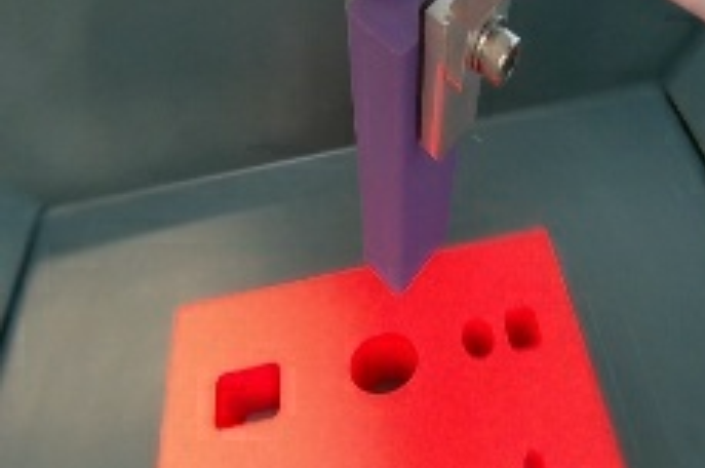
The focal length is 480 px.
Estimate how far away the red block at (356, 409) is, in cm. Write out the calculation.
True size: about 22.9 cm
Opposite edges: (167, 409), (604, 409)
Size in the image = 604 - 167 = 437 px
Depth = focal length * true size / size in the image = 480 * 22.9 / 437 = 25.2 cm
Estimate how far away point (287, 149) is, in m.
0.398
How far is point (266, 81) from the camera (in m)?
0.370
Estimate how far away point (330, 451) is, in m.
0.242
